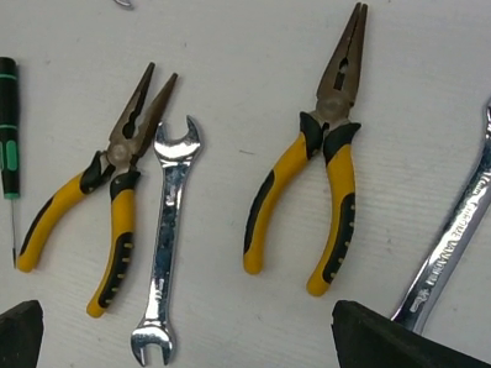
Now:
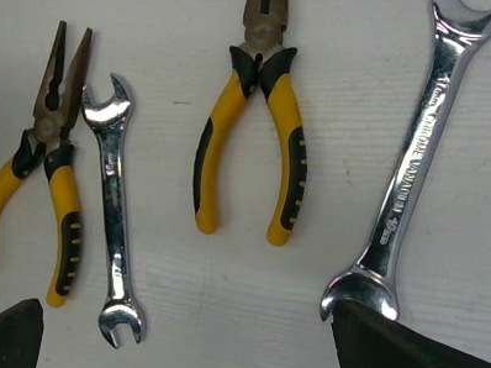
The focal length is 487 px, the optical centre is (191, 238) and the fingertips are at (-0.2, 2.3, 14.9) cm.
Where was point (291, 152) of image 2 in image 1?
[342, 213]
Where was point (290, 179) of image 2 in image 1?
[337, 238]
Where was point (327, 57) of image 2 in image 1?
[386, 136]
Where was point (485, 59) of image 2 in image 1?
out of view
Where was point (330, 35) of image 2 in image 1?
[391, 118]
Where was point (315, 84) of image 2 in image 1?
[371, 158]
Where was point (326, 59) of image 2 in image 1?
[385, 138]
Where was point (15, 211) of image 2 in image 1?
[73, 222]
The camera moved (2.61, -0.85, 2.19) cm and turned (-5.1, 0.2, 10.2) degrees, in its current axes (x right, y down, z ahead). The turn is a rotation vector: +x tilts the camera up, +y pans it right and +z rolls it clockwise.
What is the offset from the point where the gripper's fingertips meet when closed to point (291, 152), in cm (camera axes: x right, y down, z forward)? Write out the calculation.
Match in image 1: (342, 213)
Lens distortion: small
Without the rotation = (342, 213) rotated by (5.1, -0.2, -10.2) degrees = (331, 143)
Parallax in x = 331 - 291 = 40 px
Pixels from centre = 331 - 191 = 140 px
Depth = (focal length · move right - pixels from centre · move ahead) / parallax = (487 · 2.61 - 140 · 2.19) / 40 = (1271.07 - 306.6) / 40 = 964.47 / 40 = 24.1 cm
Right of the camera = (x - centre x) · depth / focal length = (291 - 191) · 24.1 / 487 = 4.9 cm
Down from the camera = (y - centre y) · depth / focal length = (152 - 238) · 24.1 / 487 = -4.3 cm
From the fingertips = (right, down, depth) - fingertips = (4.9, -4.3, 24.1) - (-0.2, 2.3, 14.9) = (5.1, -6.6, 9.2) cm
Is that point where the fingertips would close? no
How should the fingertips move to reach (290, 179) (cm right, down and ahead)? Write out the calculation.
Match in image 1: (337, 238)
Lens distortion: small
Without the rotation = (337, 238) rotated by (5.1, -0.2, -10.2) degrees = (330, 169)
Parallax in x = 330 - 290 = 40 px
Pixels from centre = 330 - 191 = 139 px
Depth = (focal length · move right - pixels from centre · move ahead) / parallax = (487 · 2.61 - 139 · 2.19) / 40 = (1271.07 - 304.41) / 40 = 966.66 / 40 = 24.2 cm
Right of the camera = (x - centre x) · depth / focal length = (290 - 191) · 24.2 / 487 = 4.9 cm
Down from the camera = (y - centre y) · depth / focal length = (179 - 238) · 24.2 / 487 = -2.9 cm
From the fingertips = (right, down, depth) - fingertips = (4.9, -2.9, 24.2) - (-0.2, 2.3, 14.9) = (5.1, -5.2, 9.3) cm
Is that point where the fingertips would close? no
